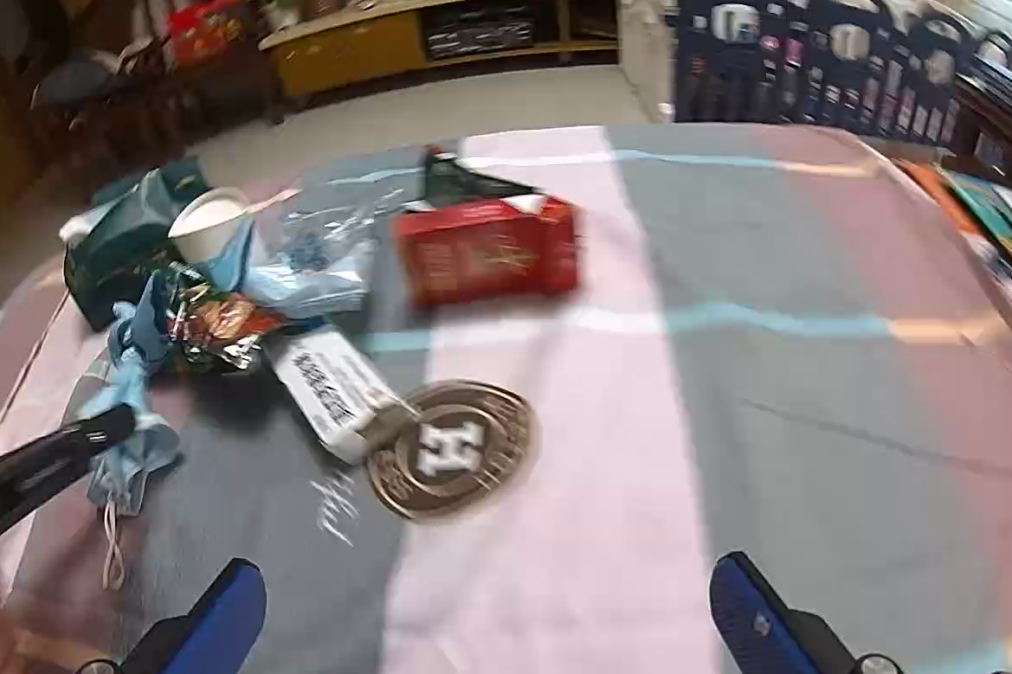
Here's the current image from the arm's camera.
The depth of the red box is 28.5 centimetres.
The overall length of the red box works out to 9.8 centimetres.
